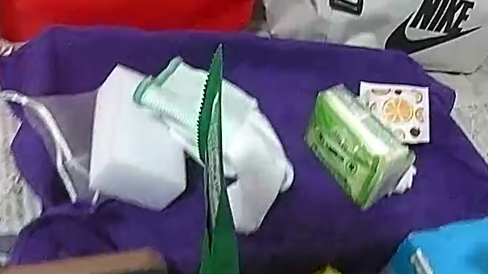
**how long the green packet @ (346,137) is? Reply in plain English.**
I'd guess 8.2 cm.

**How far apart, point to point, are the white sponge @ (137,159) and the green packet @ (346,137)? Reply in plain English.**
roughly 14.2 cm

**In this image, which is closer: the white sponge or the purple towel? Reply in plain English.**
The closer one is the white sponge.

